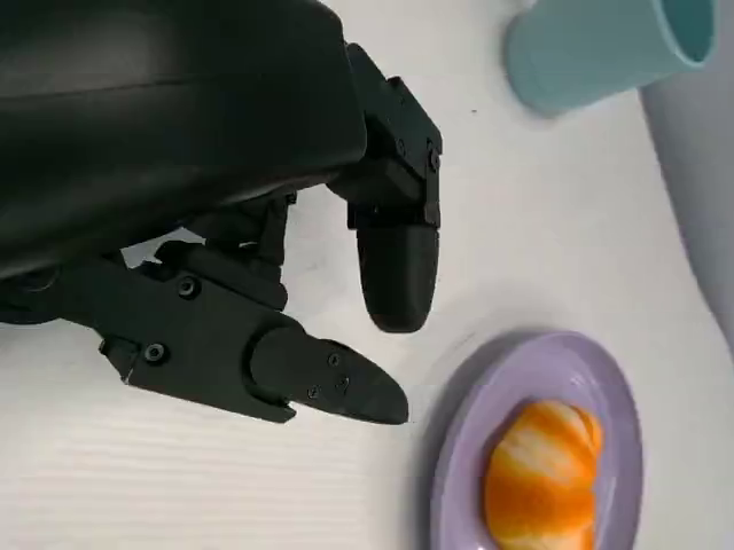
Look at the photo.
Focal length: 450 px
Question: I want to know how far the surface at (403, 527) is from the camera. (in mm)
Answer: 242 millimeters.

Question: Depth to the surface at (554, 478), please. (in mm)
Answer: 238 millimeters.

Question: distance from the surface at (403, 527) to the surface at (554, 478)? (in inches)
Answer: 3.4 inches.

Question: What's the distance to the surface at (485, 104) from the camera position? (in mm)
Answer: 285 millimeters.

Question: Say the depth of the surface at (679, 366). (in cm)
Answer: 42.4 centimeters.

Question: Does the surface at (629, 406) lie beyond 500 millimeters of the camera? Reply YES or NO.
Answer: NO.

